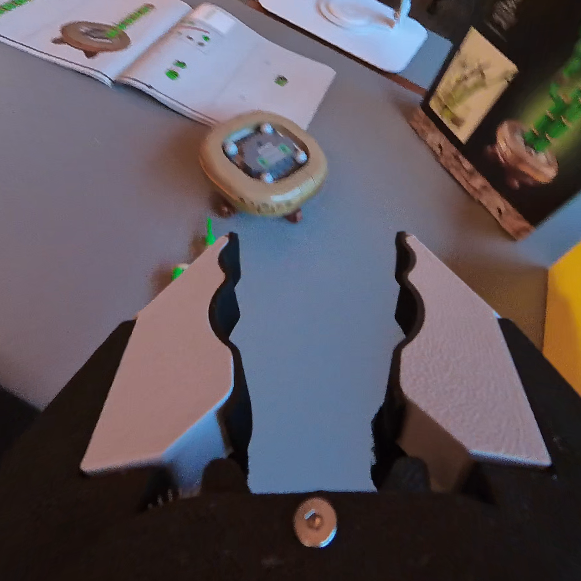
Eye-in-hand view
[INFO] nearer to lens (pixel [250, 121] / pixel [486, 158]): pixel [250, 121]
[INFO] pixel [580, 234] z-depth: 386 mm
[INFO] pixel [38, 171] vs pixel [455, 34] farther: pixel [455, 34]
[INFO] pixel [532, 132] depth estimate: 304 mm
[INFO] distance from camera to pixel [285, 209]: 287 mm
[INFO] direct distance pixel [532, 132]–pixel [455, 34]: 2244 mm
